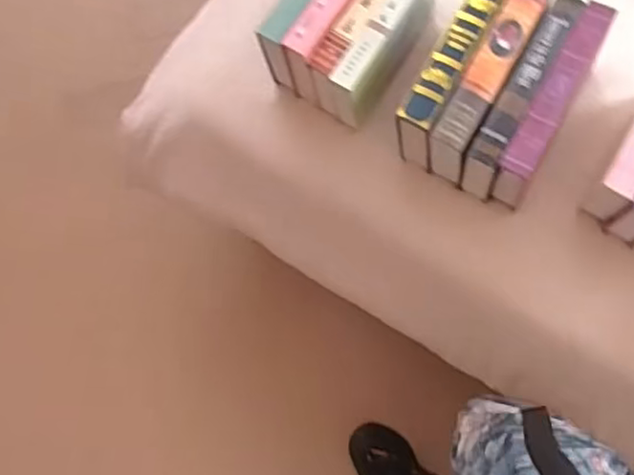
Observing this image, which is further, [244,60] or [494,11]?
[244,60]

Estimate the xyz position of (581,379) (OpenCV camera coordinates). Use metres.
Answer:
(0.409, 0.219, 0.989)

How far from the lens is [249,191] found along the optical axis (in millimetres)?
1103

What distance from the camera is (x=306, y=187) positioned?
1.085m

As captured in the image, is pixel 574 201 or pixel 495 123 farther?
pixel 574 201

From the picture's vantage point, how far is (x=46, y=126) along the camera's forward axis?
7.045ft

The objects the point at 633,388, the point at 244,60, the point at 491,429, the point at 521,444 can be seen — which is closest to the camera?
the point at 521,444

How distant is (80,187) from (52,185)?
8.5 cm

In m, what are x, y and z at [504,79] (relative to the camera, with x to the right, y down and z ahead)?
(0.246, -0.208, 0.819)

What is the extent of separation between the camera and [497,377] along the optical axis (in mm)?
1079

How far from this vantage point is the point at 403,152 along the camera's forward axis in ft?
3.215

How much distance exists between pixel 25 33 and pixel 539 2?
5.730ft

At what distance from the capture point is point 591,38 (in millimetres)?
810

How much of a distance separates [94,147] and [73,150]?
0.211 feet

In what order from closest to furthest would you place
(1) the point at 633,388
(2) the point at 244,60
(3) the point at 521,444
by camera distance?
(3) the point at 521,444, (1) the point at 633,388, (2) the point at 244,60

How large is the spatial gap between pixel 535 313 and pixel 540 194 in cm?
19.0

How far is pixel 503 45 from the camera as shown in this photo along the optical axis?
0.829 metres

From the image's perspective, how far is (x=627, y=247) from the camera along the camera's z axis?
0.915 m

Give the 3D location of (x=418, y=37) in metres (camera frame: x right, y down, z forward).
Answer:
(0.162, -0.319, 1.001)

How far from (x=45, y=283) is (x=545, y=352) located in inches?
68.15

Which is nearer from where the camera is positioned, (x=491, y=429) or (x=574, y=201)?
(x=491, y=429)

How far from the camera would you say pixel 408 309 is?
1.127 m

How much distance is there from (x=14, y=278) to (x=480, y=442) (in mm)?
1783
